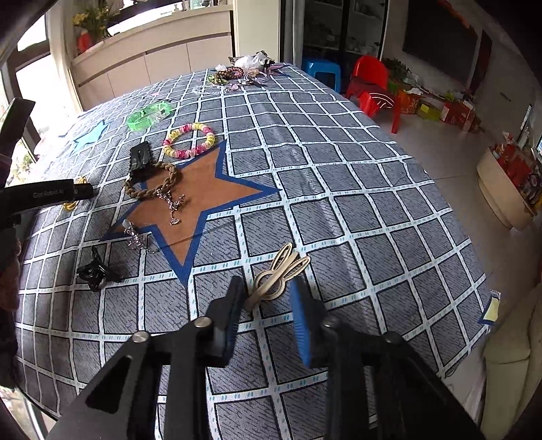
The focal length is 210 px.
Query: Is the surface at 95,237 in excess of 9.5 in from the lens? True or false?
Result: false
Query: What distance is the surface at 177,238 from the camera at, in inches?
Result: approximately 5.8 in
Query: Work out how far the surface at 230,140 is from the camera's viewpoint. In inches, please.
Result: approximately 8.7 in
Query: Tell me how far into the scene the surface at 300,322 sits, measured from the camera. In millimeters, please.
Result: approximately 83 mm
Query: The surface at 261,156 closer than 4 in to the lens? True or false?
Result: false
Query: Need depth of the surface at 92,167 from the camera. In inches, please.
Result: approximately 8.3 in
